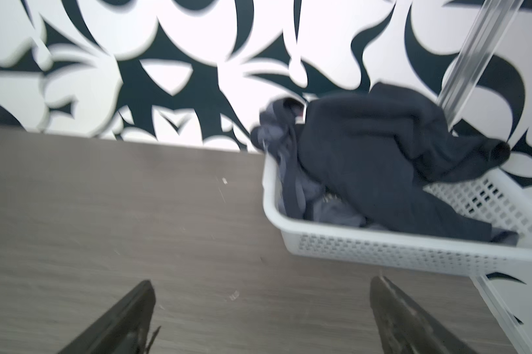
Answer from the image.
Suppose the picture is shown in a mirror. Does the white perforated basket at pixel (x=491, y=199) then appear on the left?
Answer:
Yes
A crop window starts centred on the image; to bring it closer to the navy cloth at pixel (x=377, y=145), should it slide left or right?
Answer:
Right
